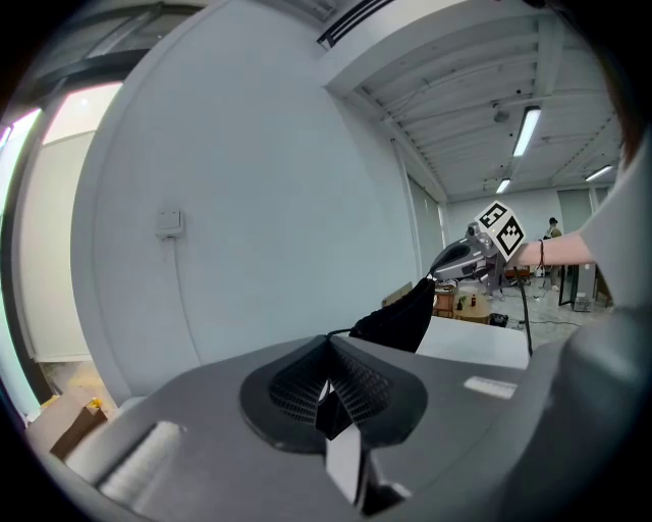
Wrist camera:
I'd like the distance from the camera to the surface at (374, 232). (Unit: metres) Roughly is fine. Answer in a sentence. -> Seen from the camera, the surface at (374, 232) lies at a depth of 1.04 m.
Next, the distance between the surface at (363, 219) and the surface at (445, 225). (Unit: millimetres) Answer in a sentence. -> The vector from the surface at (363, 219) to the surface at (445, 225) has a length of 4475 mm.
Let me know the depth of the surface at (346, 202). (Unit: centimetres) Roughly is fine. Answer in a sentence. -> The estimated depth of the surface at (346, 202) from the camera is 86 cm.
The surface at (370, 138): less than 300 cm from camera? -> Yes
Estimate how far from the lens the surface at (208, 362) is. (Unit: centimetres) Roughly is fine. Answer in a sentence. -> The distance from the camera to the surface at (208, 362) is 38 cm.
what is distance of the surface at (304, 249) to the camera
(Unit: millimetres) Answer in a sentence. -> The camera sees the surface at (304, 249) at a depth of 660 mm.
